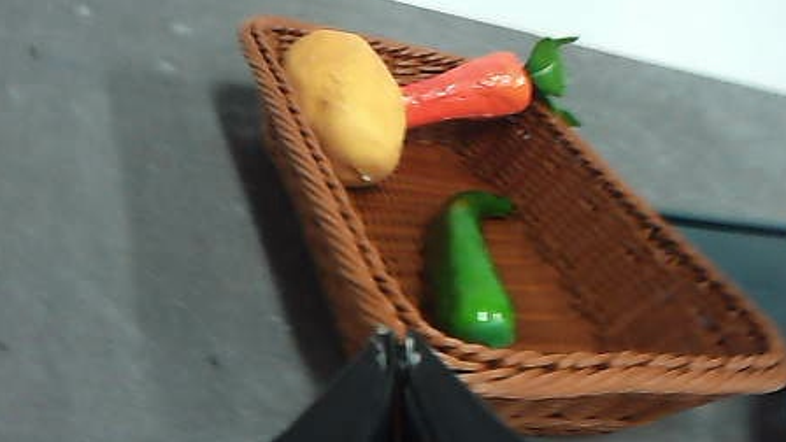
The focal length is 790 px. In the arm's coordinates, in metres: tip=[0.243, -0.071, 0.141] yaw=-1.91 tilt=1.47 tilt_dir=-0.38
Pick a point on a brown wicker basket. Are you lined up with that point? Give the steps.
Brown wicker basket: pixel (351, 235)
Going straight down, the gripper lands: below the image
Gap right in the image ≈ 0.006 m
Gap up in the image ≈ 0.149 m
Image right, in the arm's axes = (cos(yaw), sin(yaw)) = (cos(-1.91), sin(-1.91)) = (-0.333, -0.943)
Image up, in the arm's axes = (-sin(yaw), cos(yaw)) = (0.943, -0.333)
Move = gap right × image right + gap up × image up = 0.006 × (-0.333, -0.943) + 0.149 × (0.943, -0.333) = (0.139, -0.055) m
New position = tip + move = (0.243, -0.071) + (0.139, -0.055) = (0.382, -0.126) m
Distance to move = √(0.139² + (-0.055)²) = 0.149 m
Lined up (within 0.02 m)? 0.149 ≥ 0.02, so no
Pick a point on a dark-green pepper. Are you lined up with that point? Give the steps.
Dark-green pepper: pixel (467, 269)
Going straight down, the gripper lands: below the image
Gap right in the image ≈ 0.061 m
Gap up in the image ≈ 0.184 m
Image right, in the arm's axes = (cos(yaw), sin(yaw)) = (cos(-1.91), sin(-1.91)) = (-0.333, -0.943)
Image up, in the arm's axes = (-sin(yaw), cos(yaw)) = (0.943, -0.333)
Move = gap right × image right + gap up × image up = 0.061 × (-0.333, -0.943) + 0.184 × (0.943, -0.333) = (0.153, -0.119) m
New position = tip + move = (0.243, -0.071) + (0.153, -0.119) = (0.396, -0.190) m
Distance to move = √(0.153² + (-0.119)²) = 0.194 m
Lined up (within 0.02 m)? 0.194 ≥ 0.02, so no
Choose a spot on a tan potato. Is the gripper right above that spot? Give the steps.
Tan potato: pixel (346, 102)
Going straight down, the gripper lands: below the image
Gap right in the image ≈ -0.006 m
Gap up in the image ≈ 0.264 m
Image right, in the arm's axes = (cos(yaw), sin(yaw)) = (cos(-1.91), sin(-1.91)) = (-0.333, -0.943)
Image up, in the arm's axes = (-sin(yaw), cos(yaw)) = (0.943, -0.333)
Move = gap right × image right + gap up × image up = -0.006 × (-0.333, -0.943) + 0.264 × (0.943, -0.333) = (0.251, -0.082) m
New position = tip + move = (0.243, -0.071) + (0.251, -0.082) = (0.494, -0.153) m
Distance to move = √(0.251² + (-0.082)²) = 0.264 m
Lined up (within 0.02 m)? 0.264 ≥ 0.02, so no
